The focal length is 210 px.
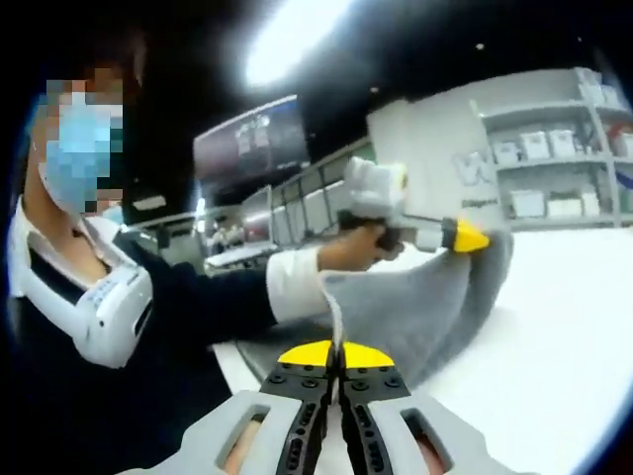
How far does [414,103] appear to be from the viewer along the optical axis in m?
2.331

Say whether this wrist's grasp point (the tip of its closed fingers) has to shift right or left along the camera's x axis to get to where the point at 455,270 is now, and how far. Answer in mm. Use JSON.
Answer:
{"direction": "right", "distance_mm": 136}

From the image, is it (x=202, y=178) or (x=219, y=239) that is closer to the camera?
(x=202, y=178)

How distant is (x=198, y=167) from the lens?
2.800 feet

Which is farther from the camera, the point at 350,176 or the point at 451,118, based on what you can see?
the point at 451,118

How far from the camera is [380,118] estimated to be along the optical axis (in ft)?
8.830

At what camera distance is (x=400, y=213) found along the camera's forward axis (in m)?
0.250

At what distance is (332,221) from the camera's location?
473.2cm

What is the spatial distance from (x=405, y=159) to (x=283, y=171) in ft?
7.798

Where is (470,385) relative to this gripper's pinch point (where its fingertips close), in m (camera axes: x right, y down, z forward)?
(0.126, 0.081, 0.009)

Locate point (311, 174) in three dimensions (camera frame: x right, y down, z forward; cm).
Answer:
(-45.8, -174.8, 489.6)

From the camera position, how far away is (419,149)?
2504mm

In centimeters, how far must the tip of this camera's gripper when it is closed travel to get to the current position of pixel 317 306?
15.7

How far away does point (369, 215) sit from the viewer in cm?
25.3

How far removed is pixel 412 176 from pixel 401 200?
2.740 m

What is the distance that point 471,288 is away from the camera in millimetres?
222

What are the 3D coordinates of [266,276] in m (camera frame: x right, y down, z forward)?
(-0.093, 0.045, 0.298)

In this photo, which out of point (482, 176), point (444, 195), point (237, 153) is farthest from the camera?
point (444, 195)

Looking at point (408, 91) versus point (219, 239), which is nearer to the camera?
point (408, 91)

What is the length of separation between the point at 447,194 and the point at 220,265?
8.959 feet

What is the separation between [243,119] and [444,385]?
1068 millimetres

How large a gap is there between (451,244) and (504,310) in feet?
0.574

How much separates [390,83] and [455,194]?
1785 millimetres

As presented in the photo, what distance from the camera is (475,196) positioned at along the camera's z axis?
214.6 centimetres

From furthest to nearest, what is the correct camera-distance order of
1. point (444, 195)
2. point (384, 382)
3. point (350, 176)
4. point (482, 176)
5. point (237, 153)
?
point (444, 195)
point (482, 176)
point (237, 153)
point (350, 176)
point (384, 382)

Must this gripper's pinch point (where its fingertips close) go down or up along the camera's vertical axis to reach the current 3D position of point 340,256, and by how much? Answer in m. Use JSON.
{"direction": "up", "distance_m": 0.041}

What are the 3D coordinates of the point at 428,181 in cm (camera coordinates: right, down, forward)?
(135.0, -88.6, 254.8)
